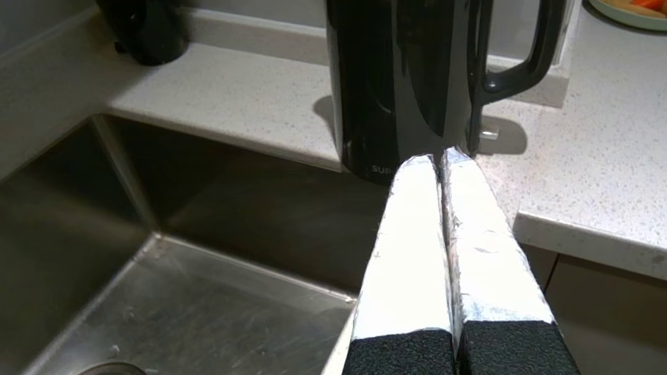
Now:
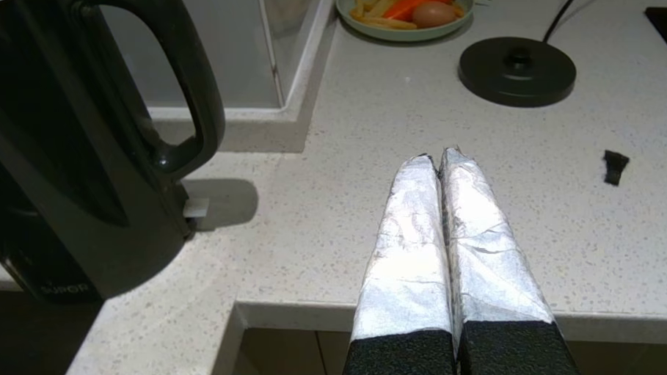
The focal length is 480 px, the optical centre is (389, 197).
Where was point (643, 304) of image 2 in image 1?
out of view
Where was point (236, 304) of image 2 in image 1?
[518, 215]
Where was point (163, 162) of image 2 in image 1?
[491, 85]
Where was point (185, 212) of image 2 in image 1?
[481, 134]
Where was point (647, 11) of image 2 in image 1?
out of view
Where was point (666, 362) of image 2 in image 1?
out of view
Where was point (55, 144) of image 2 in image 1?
[444, 49]
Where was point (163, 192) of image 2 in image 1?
[476, 112]
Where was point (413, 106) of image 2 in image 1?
[663, 87]
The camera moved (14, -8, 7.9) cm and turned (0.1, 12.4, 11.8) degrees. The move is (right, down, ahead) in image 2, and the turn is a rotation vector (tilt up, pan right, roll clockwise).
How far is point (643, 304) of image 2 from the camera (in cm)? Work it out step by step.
Same point in image 1: out of view, so can't triangulate
Depth ≈ 36.6 cm
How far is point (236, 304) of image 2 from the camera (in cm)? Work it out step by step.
Same point in image 1: (518, 215)
Lens distortion: small
With the camera's turn undone = (518, 215) rotated by (-0.1, -12.4, -11.8) degrees = (413, 200)
Shift in x = 413 - 236 = 177 px
Pixels from centre = 413 - 389 = 24 px
Depth = (focal length * move right - pixels from centre * move ahead) / shift = (480 * 14 - 24 * 7.9) / 177 = (6720 - 189.6) / 177 = 6530.4 / 177 = 36.9 cm
